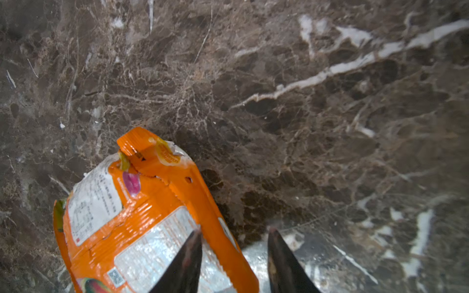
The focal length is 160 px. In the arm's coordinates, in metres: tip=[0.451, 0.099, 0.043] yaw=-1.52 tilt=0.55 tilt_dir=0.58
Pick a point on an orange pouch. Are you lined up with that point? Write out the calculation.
Orange pouch: pixel (129, 215)
Spot straight below the gripper: (243, 217)
Error right in the picture ≈ -0.065 m
Error up in the picture ≈ 0.009 m
Picture right, in the arm's axes = (cos(yaw), sin(yaw)) = (cos(-1.52), sin(-1.52)) = (0.051, -0.999)
Picture up, in the arm's axes = (-sin(yaw), cos(yaw)) = (0.999, 0.051)
Move = error right · picture right + error up · picture up = -0.065 · (0.051, -0.999) + 0.009 · (0.999, 0.051) = (0.006, 0.065) m
Target = tip + move = (0.451, 0.099) + (0.006, 0.065) = (0.457, 0.164) m
Distance to move = √(0.006² + 0.065²) = 0.065 m
Lined up (within 0.02 m)? 0.065 ≥ 0.02, so no
